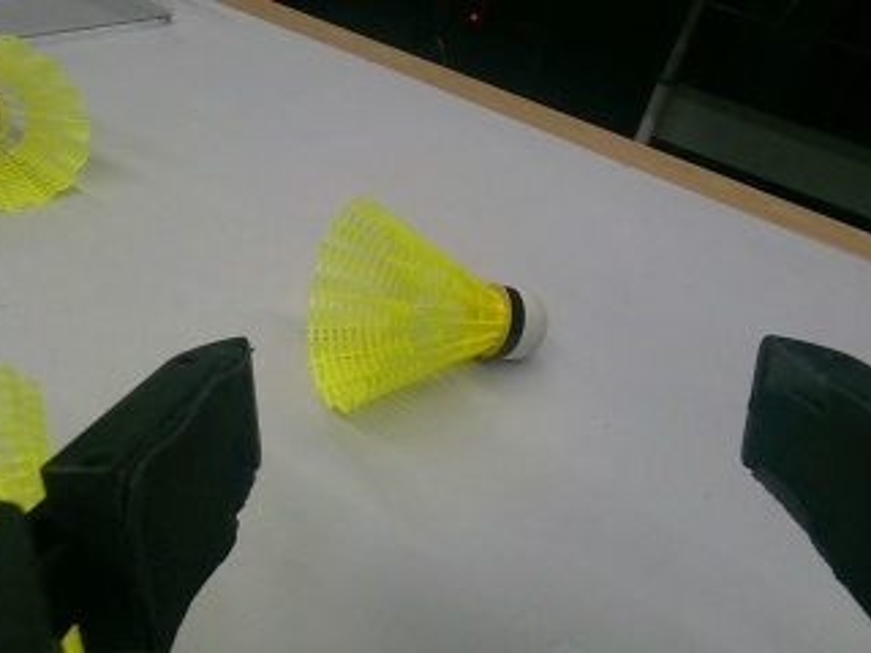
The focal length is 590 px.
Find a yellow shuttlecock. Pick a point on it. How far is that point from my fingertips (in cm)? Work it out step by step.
Where the fingertips would meet: pixel (494, 372), depth ≈ 11.2 cm
Yellow shuttlecock: pixel (371, 316), depth ≈ 21.1 cm
Ahead = object depth - fingertip depth = 21.1 - 11.2 = 9.9 cm
Right of the fingertips ≈ -3.6 cm
Down from the fingertips ≈ -1.2 cm
Straight-line distance = √(ahead² + right² + down²) = √(9.9² + (-3.6)² + (-1.2)²) = 10.6 cm
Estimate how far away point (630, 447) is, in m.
0.201
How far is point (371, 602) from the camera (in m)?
0.148
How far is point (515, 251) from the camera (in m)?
0.279
